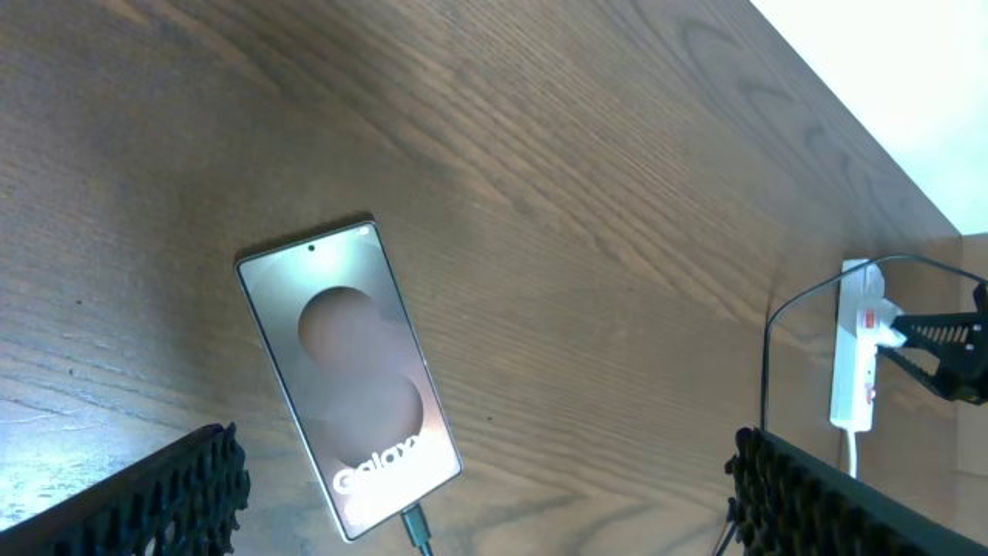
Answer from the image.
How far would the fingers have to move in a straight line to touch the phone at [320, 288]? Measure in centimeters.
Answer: 20.1
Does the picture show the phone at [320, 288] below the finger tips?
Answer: no
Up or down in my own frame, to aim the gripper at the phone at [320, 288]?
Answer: down
